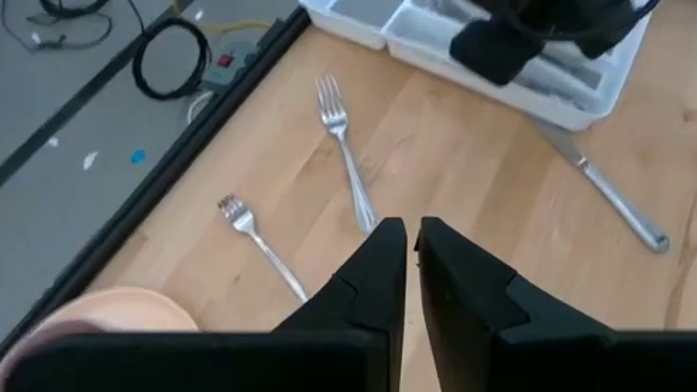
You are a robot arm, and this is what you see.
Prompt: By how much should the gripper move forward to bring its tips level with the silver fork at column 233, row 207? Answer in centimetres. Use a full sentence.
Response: The approach depth from the fingertips to the silver fork at column 233, row 207 is about 33.4 centimetres.

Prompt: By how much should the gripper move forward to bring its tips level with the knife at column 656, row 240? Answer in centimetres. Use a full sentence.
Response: The approach depth from the fingertips to the knife at column 656, row 240 is about 29.2 centimetres.

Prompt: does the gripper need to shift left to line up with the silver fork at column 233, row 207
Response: yep

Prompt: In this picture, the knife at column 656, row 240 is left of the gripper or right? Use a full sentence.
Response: To reach the knife at column 656, row 240, the hand has to go right.

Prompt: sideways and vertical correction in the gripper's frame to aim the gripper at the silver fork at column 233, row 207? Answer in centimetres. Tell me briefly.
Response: Go 15.7 centimetres to the left and 15.1 centimetres down.

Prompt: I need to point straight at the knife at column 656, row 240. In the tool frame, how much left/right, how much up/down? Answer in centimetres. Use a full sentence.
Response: Move the gripper 26.3 centimetres to the right and 16.5 centimetres down.

